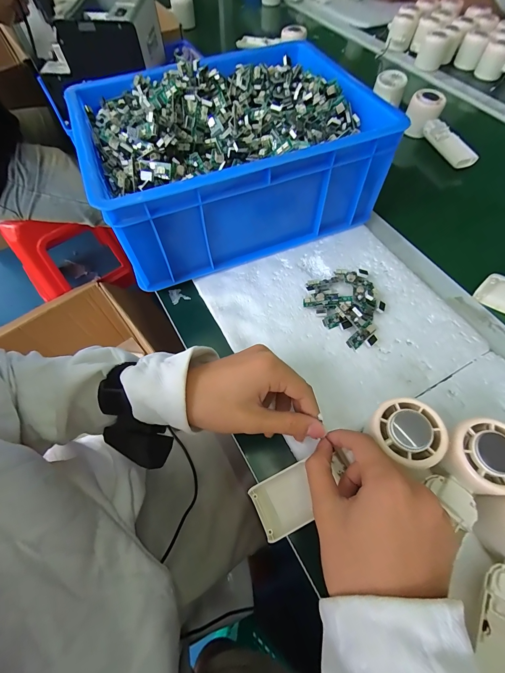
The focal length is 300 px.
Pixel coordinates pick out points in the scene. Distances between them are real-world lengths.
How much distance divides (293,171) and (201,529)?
1.401 feet

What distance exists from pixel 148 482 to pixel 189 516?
0.250 ft

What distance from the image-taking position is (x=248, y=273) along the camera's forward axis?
1.269 ft

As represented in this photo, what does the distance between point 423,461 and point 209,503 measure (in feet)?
0.901

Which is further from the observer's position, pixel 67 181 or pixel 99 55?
pixel 67 181

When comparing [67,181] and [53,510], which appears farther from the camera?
[67,181]

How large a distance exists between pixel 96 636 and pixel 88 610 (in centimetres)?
1.8

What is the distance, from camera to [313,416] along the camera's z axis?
0.264 meters

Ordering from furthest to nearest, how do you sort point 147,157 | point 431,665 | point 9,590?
point 147,157 → point 9,590 → point 431,665

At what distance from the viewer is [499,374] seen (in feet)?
1.033

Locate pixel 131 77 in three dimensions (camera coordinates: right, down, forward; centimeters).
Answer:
(-15.3, -32.7, 38.1)

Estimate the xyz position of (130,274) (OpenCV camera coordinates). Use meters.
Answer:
(-0.459, -0.232, 1.135)

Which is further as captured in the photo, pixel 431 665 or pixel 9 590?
pixel 9 590

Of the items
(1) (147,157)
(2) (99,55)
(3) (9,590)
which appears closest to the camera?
(3) (9,590)

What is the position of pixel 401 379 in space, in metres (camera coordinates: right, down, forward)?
(0.156, 0.044, 0.315)

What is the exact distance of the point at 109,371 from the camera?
0.270 m

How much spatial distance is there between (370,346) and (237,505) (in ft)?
0.865

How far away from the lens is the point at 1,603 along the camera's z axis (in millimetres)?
193

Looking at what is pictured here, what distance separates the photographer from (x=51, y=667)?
0.202 metres

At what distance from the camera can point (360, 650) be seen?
0.518 feet

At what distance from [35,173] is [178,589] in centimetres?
90.7

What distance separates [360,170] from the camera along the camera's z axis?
347 mm

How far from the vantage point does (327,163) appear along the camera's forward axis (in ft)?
1.036
